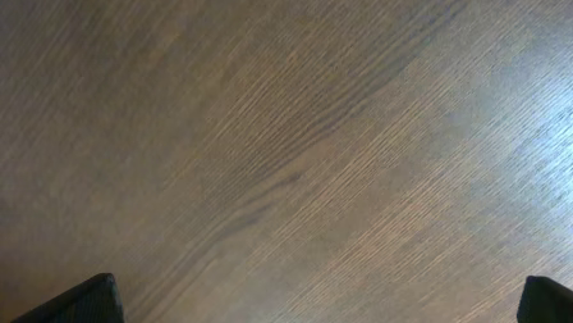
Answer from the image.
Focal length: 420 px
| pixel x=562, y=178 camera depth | 28.9 cm. |
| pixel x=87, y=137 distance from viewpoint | 33.7 cm. |
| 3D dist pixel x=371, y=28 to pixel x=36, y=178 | 29.2 cm. |
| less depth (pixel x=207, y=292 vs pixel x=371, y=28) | Pixel x=371, y=28. |
